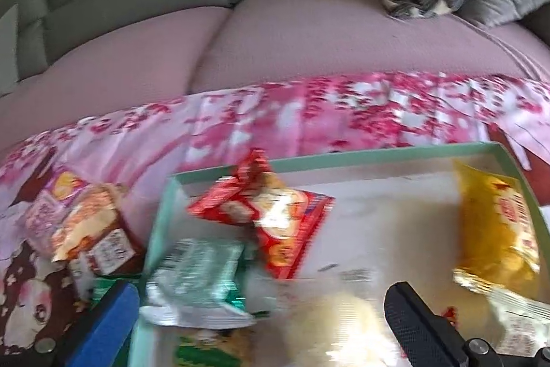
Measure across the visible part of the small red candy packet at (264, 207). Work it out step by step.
Real size ≈ 7.6 cm
Opposite edges: (223, 177), (310, 242)
Apparent size = √((310 − 223)² + (242 − 177)²) = 109 px
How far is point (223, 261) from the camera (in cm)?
17.8
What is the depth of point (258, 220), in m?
0.178
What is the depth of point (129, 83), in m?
0.495
